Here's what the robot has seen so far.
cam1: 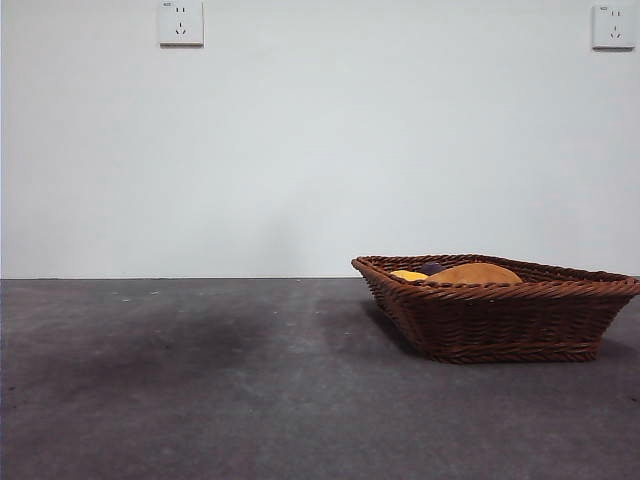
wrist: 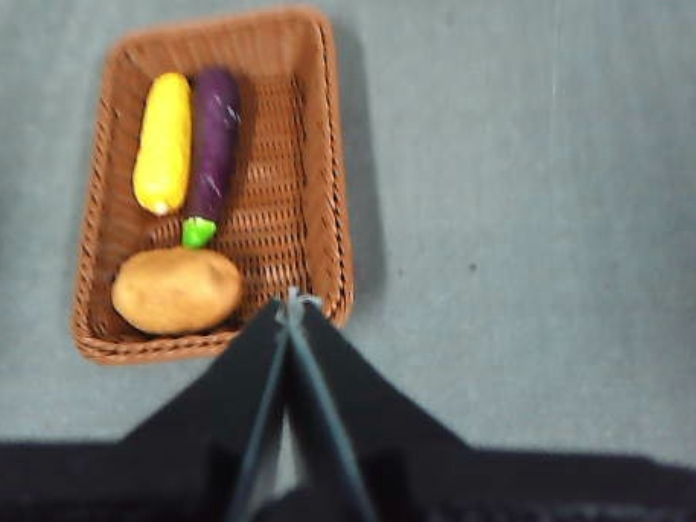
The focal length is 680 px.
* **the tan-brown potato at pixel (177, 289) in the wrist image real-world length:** 90 millimetres.
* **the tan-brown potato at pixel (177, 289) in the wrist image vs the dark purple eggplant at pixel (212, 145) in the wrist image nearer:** The tan-brown potato.
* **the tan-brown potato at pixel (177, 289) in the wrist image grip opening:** 60 millimetres.
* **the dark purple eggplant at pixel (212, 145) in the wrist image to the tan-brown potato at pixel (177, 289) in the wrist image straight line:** 128 millimetres.
